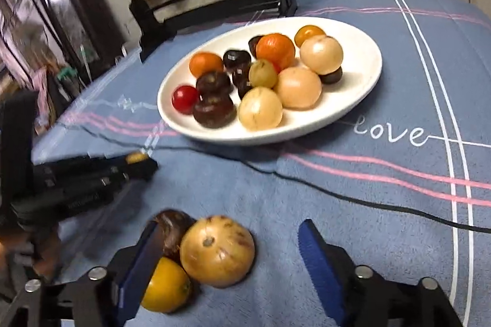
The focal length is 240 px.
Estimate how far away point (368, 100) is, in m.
0.20
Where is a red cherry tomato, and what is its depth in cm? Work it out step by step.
Pixel: (185, 96)
Opposite edges: (178, 111), (191, 85)
Apparent size = √((191 − 178)² + (111 − 85)²) = 29 px
Actual size ≈ 3.1 cm
Depth = focal length × actual size / apparent size = 240 × 3.1 / 29 = 25.7 cm
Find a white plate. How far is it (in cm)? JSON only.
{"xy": [361, 66], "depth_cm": 21.7}
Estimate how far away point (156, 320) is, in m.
0.14
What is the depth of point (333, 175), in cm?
16.8
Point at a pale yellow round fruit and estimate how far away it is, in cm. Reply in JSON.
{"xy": [319, 53], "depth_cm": 19.4}
